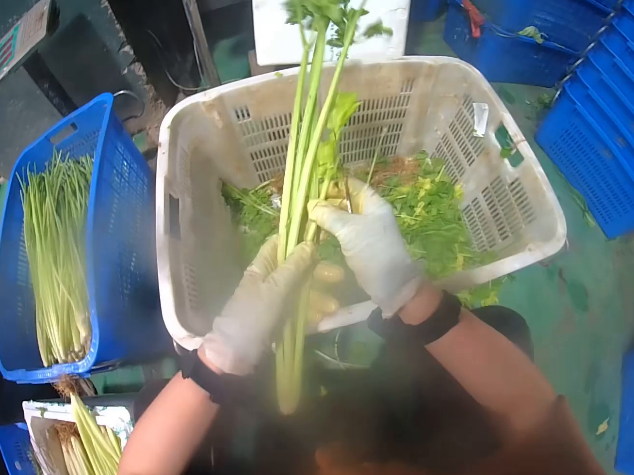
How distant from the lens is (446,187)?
0.753m

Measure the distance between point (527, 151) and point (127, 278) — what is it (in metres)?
0.840

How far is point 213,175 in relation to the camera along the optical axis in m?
0.718

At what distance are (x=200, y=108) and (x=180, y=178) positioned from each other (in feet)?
0.473

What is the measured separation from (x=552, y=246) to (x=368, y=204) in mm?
363

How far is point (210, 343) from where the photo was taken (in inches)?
9.71

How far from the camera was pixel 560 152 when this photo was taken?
0.803m

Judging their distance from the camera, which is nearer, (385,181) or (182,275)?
(182,275)

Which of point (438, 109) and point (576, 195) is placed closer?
point (438, 109)

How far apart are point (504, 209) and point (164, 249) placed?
2.167ft

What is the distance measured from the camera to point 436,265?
69.7cm

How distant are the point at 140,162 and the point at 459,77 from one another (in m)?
0.831

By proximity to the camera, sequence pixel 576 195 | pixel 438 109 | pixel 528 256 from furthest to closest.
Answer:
pixel 576 195 → pixel 438 109 → pixel 528 256

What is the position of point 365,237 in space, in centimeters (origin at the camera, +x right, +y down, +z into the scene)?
(4.1, 0.0, 25.3)

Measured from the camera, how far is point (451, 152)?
0.718 metres

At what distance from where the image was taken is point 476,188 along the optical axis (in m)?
0.644

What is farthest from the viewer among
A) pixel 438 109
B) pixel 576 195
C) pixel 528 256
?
pixel 576 195

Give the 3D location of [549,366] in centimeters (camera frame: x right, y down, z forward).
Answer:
(63.3, 35.2, 57.6)

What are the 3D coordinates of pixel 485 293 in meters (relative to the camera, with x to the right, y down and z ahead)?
(0.452, 0.148, 0.705)

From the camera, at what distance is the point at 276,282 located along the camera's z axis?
0.855ft

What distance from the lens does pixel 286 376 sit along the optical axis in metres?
0.306

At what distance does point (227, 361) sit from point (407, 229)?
55.2cm
